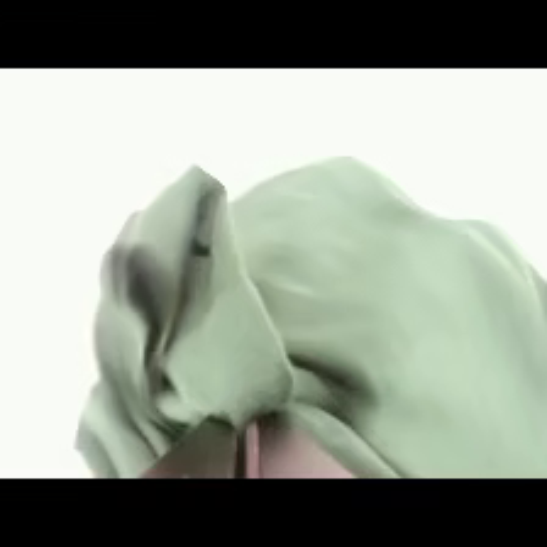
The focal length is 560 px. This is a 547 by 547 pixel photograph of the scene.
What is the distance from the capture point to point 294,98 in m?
0.359

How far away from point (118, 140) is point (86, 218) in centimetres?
6.0

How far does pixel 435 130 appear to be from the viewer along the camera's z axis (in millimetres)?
332

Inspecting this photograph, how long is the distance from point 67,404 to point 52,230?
128mm

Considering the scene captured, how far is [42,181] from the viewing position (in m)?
0.405

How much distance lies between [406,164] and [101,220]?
0.688ft

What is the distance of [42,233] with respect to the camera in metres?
0.410

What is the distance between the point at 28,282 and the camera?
1.364 ft

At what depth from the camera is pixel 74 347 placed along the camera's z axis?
40.7 centimetres

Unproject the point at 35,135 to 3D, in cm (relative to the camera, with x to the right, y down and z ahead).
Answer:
(-14.5, -12.1, 40.3)

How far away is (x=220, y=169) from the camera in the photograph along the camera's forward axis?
1.224ft

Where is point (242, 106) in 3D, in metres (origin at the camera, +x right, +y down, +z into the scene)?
(0.004, -0.131, 0.370)

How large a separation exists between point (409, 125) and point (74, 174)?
8.94 inches

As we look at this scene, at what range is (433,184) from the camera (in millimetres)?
331

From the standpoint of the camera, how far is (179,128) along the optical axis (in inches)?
15.07

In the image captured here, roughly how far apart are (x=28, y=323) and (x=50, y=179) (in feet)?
0.351

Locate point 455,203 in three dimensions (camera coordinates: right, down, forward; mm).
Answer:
(127, -58, 327)

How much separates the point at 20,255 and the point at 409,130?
28.4 cm
